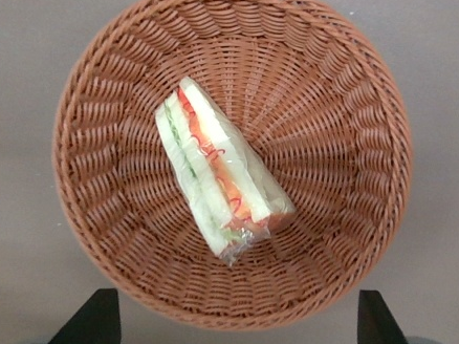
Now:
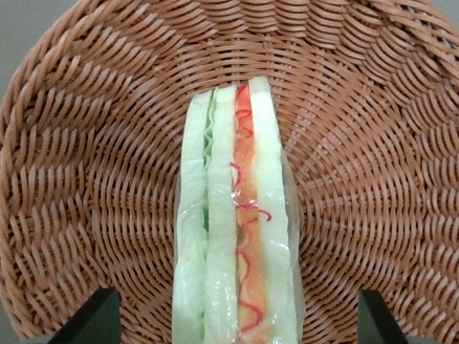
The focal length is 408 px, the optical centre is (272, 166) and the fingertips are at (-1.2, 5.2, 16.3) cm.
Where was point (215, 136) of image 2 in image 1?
[177, 127]
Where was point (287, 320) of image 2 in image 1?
[253, 194]
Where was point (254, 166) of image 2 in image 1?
[202, 129]
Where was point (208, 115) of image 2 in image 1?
[168, 118]
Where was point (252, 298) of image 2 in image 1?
[232, 195]
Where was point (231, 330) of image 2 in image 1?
[228, 215]
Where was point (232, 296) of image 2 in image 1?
[223, 200]
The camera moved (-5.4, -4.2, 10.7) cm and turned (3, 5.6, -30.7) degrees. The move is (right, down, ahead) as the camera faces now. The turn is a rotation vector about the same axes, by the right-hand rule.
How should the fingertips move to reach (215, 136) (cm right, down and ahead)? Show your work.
Same point in image 1: (177, 127)
Lens distortion: small
Corrected for the turn = (177, 127) rotated by (-3, -5.6, 30.7) degrees = (165, 93)
Shift in x = 165 - 215 = -50 px
Pixels from centre = 165 - 272 = -107 px
Depth = (focal length * move right - pixels from centre * move ahead) / shift = (408 * (-5.4) - (-107) * 10.7) / (-50) = (-2203.2 - (-1144.9)) / (-50) = -1058.3 / (-50) = 21.2 cm
Right of the camera = (x - centre x) * depth / focal length = (215 - 272) * 21.2 / 408 = -3.0 cm
Down from the camera = (y - centre y) * depth / focal length = (136 - 166) * 21.2 / 408 = -1.6 cm
From the fingertips = (right, down, depth) - fingertips = (-3.0, -1.6, 21.2) - (-1.2, 5.2, 16.3) = (-1.8, -6.8, 4.9) cm
If I closed now, would that point be between the fingertips? no
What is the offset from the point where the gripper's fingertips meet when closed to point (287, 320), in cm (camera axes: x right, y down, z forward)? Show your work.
Same point in image 1: (253, 194)
Lens distortion: small
Corrected for the turn = (253, 194) rotated by (-3, -5.6, 30.7) degrees = (197, 191)
Shift in y = 191 - 320 = -129 px
Pixels from centre = 191 - 166 = 25 px
Depth = (focal length * move down - pixels from centre * move ahead) / shift = (408 * (-4.2) - 25 * 10.7) / (-129) = (-1713.6 - 267.5) / (-129) = -1981.1 / (-129) = 15.4 cm
Right of the camera = (x - centre x) * depth / focal length = (287 - 272) * 15.4 / 408 = 0.6 cm
Down from the camera = (y - centre y) * depth / focal length = (320 - 166) * 15.4 / 408 = 5.8 cm
From the fingertips = (right, down, depth) - fingertips = (0.6, 5.8, 15.4) - (-1.2, 5.2, 16.3) = (1.8, 0.6, -0.9) cm
If I closed now, would that point be between the fingertips? yes
